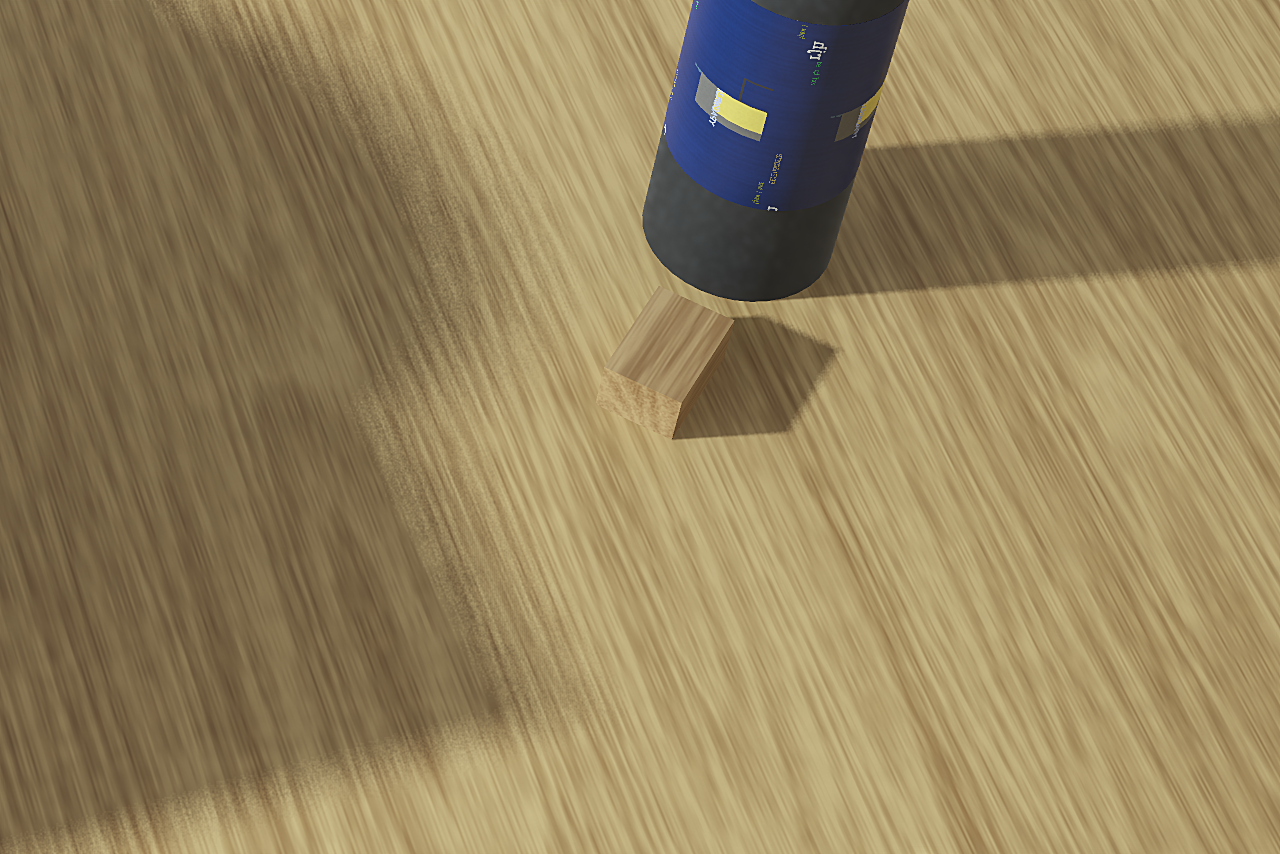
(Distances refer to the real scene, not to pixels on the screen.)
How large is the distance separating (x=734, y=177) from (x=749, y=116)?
0.025 metres

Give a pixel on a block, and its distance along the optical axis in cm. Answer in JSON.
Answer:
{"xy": [664, 362], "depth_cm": 104.1}

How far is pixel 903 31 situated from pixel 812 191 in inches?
5.61

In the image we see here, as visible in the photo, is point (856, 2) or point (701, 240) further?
point (701, 240)

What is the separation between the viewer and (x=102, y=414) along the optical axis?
39.96 inches

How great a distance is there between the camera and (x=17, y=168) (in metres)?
1.071

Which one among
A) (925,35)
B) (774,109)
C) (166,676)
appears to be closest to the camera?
(166,676)

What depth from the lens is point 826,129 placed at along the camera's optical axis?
1.034 m

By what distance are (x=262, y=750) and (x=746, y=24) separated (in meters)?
0.245

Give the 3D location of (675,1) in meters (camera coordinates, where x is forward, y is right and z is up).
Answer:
(1.168, 0.012, 0.139)

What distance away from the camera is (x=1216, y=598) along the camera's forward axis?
1.040 metres

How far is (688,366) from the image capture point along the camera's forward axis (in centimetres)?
104.2

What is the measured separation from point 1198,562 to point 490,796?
232 millimetres

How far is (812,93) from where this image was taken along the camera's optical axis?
1.020 m

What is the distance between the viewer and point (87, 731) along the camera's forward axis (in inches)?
37.16

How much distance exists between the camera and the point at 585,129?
1123 millimetres

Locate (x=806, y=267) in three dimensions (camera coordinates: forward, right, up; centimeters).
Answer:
(108.4, 5.0, 4.8)

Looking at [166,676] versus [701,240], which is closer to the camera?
[166,676]
